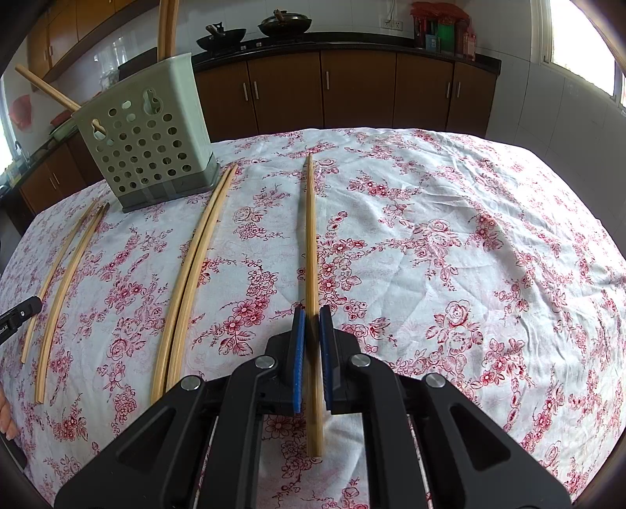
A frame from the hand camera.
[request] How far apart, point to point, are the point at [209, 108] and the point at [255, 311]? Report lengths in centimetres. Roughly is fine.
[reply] Approx. 138 cm
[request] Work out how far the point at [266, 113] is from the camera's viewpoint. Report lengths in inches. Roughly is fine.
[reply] Approx. 46 in
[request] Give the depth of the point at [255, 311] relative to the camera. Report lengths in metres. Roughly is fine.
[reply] Approx. 0.14 m
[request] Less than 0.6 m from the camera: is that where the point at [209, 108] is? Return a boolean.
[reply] False
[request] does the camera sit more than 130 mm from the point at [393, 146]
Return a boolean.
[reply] True
